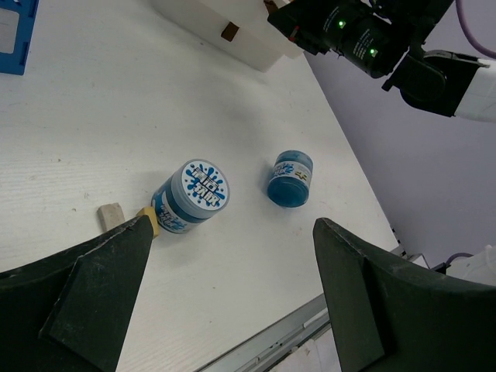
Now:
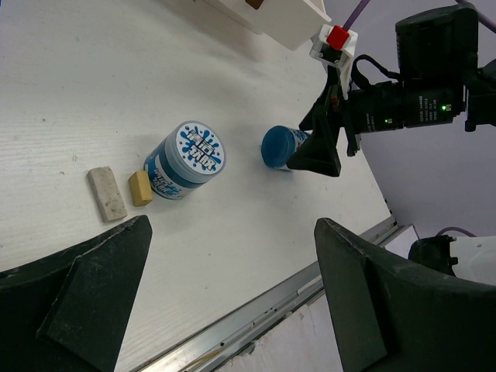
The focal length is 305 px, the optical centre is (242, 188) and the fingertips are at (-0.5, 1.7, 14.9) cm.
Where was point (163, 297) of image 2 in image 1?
[167, 331]
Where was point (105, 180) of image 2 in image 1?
[114, 216]
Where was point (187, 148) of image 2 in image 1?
[192, 185]
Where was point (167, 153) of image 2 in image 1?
[172, 190]
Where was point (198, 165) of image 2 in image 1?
[202, 201]
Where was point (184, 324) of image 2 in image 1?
[188, 359]
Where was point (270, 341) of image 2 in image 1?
out of view
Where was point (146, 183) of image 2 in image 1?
[152, 218]
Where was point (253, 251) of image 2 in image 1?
[257, 284]
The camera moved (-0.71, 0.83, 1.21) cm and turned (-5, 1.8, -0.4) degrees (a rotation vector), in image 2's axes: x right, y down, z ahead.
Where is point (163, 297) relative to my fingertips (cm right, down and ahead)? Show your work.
Match in image 1: (167, 331)
Lens distortion: small
Without the rotation = (167, 331) rotated by (5, -1.8, 0.4) degrees = (159, 300)
Shift in x = 159 − 163 = -4 px, too small to triangulate
Depth by eye ≈ 30.2 cm
Right of the camera = (x − centre x) × depth ÷ focal length = (163 − 242) × 30.2 ÷ 305 = -7.8 cm
Down from the camera = (y − centre y) × depth ÷ focal length = (297 − 188) × 30.2 ÷ 305 = 10.8 cm
Offset = (right, down, depth) − fingertips = (-7.8, 10.8, 30.2) − (-0.5, 1.7, 14.9) = (-7.3, 9.1, 15.3) cm
Between the fingers? no
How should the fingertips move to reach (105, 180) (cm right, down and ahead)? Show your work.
Match in image 1: (114, 216)
Lens distortion: small
Without the rotation = (114, 216) rotated by (5, -1.8, 0.4) degrees = (103, 189)
Shift in y = 189 − 180 = 9 px, too small to triangulate
Depth by eye ≈ 29.5 cm
Right of the camera = (x − centre x) × depth ÷ focal length = (105 − 242) × 29.5 ÷ 305 = -13.3 cm
Down from the camera = (y − centre y) × depth ÷ focal length = (180 − 188) × 29.5 ÷ 305 = -0.8 cm
Offset = (right, down, depth) − fingertips = (-13.3, -0.8, 29.5) − (-0.5, 1.7, 14.9) = (-12.8, -2.5, 14.6) cm
Between the fingers? no
